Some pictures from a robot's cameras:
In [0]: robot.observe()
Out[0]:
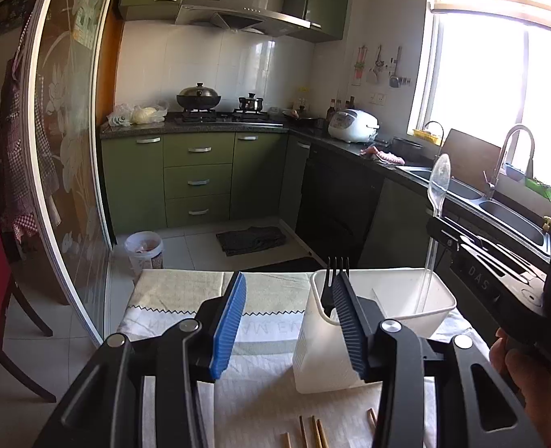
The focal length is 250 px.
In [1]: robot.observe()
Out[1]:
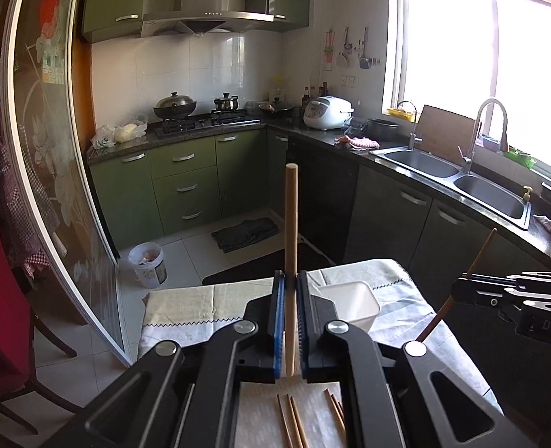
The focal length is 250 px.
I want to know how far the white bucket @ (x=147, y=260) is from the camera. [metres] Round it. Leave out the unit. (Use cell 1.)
1.4
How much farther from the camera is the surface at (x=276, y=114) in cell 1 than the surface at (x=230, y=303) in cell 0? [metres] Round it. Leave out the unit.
1.7
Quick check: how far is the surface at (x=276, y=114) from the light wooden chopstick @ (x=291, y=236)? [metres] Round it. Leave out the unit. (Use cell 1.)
1.9
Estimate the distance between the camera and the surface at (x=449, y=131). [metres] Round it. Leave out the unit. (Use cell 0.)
1.1
